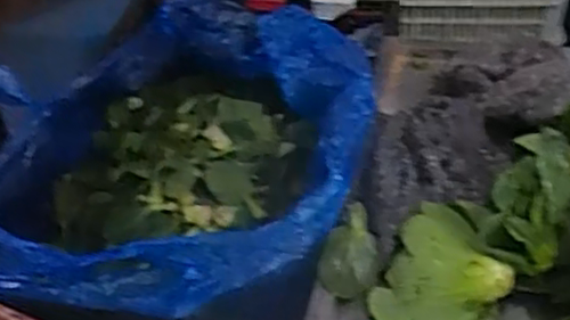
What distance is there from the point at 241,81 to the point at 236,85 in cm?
1.0

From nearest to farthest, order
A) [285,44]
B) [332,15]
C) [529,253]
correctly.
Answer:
[529,253] → [285,44] → [332,15]

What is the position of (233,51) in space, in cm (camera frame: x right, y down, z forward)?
(-7.1, -14.9, 107.4)

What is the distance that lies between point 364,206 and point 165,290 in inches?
7.73

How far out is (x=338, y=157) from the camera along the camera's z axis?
731 millimetres

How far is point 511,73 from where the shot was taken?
32.64 inches

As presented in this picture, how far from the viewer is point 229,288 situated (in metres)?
0.699

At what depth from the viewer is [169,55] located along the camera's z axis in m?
1.147

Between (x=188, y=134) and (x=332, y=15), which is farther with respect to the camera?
(x=332, y=15)

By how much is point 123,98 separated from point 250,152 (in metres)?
0.234

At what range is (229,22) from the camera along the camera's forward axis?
3.480 ft

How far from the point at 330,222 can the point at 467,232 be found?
0.123 m

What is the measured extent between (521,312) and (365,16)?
1.851 feet

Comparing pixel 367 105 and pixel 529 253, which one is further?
pixel 367 105

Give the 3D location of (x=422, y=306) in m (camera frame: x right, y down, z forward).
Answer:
(0.115, 0.123, 0.648)

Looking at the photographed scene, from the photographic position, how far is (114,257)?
2.402 feet

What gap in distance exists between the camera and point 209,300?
70.2cm

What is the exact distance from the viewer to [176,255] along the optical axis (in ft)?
2.305

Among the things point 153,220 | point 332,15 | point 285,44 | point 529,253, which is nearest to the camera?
point 529,253

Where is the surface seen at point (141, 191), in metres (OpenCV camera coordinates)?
(-0.166, 0.037, 0.911)

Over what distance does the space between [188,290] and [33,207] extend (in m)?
0.377

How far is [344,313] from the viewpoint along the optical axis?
665 millimetres
